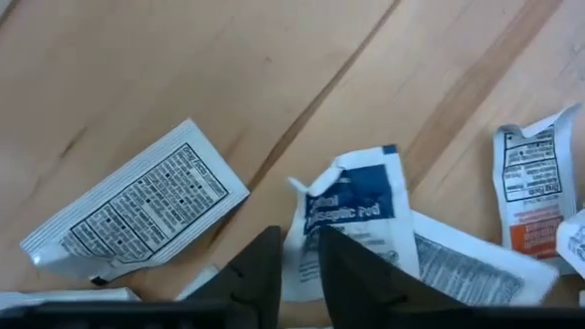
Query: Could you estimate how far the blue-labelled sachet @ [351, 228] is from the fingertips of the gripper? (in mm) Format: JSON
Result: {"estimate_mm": 18}
